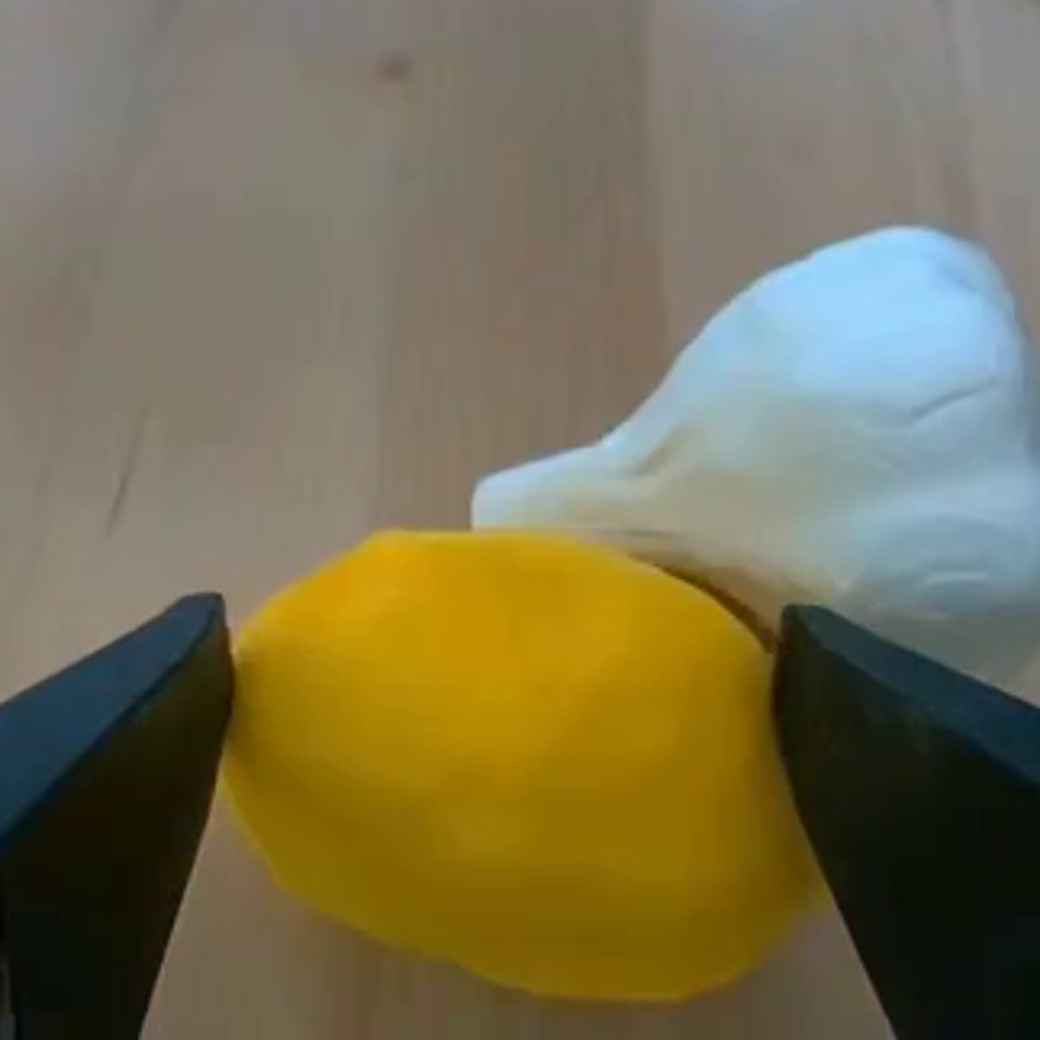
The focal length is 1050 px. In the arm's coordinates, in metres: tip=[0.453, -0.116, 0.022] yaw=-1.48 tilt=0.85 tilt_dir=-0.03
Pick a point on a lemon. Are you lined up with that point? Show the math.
Lemon: at (507, 751)
Spot straight below the gripper: (476, 652)
Error right in the image ≈ 0.001 m
Error up in the image ≈ -0.012 m
Image right, in the arm's axes = (cos(yaw), sin(yaw)) = (cos(-1.48), sin(-1.48)) = (0.091, -0.996)
Image up, in the arm's axes = (-sin(yaw), cos(yaw)) = (0.996, 0.091)
Move = error right × image right + error up × image up = 0.001 × (0.091, -0.996) + (-0.012) × (0.996, 0.091) = (-0.012, -0.002) m
New position = tip + move = (0.453, -0.116) + (-0.012, -0.002) = (0.441, -0.118) m
Length of the move = √((-0.012)² + (-0.002)²) = 0.012 m
Lined up (within 0.02 m)? 0.012 < 0.02, so yes
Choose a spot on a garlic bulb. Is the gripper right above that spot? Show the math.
Garlic bulb: at (829, 494)
Spot straight below the gripper: (476, 652)
Error right in the image ≈ 0.037 m
Error up in the image ≈ 0.016 m
Image right, in the arm's axes = (cos(yaw), sin(yaw)) = (cos(-1.48), sin(-1.48)) = (0.091, -0.996)
Image up, in the arm's axes = (-sin(yaw), cos(yaw)) = (0.996, 0.091)
Move = error right × image right + error up × image up = 0.037 × (0.091, -0.996) + 0.016 × (0.996, 0.091) = (0.019, -0.035) m
New position = tip + move = (0.453, -0.116) + (0.019, -0.035) = (0.472, -0.151) m
Length of the move = √(0.019² + (-0.035)²) = 0.040 m
Lined up (within 0.02 m)? 0.040 ≥ 0.02, so no
